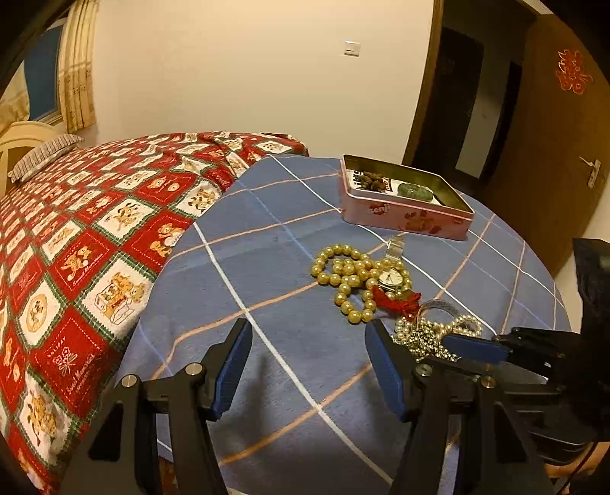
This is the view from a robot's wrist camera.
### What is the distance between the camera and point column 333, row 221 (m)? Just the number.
0.293

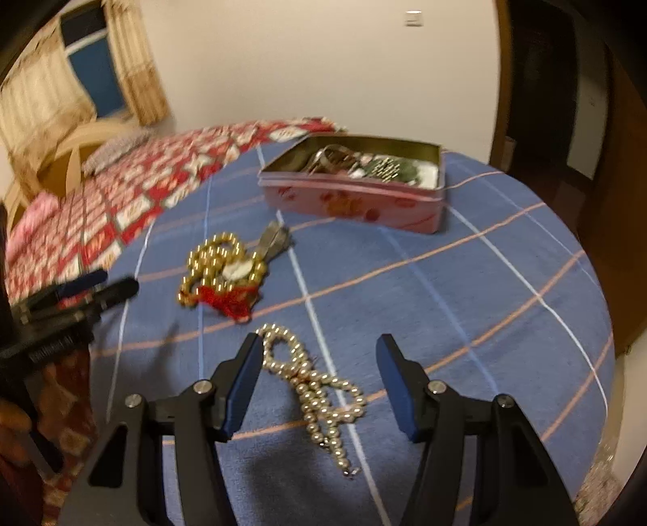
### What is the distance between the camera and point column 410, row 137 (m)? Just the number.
1.203

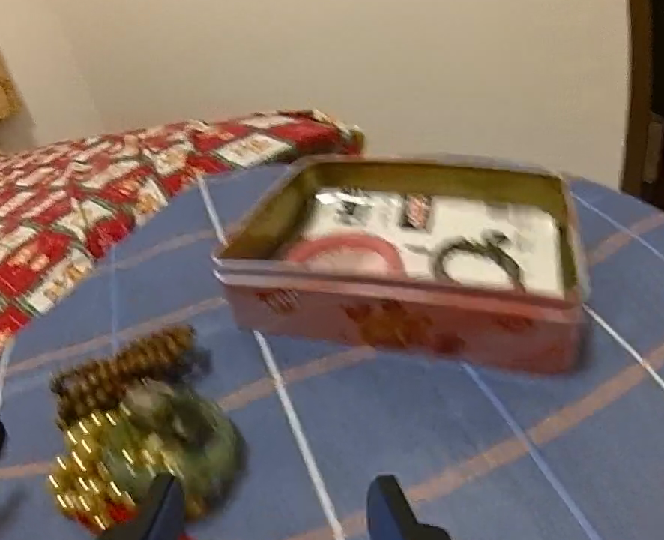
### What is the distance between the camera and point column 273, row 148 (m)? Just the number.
0.558

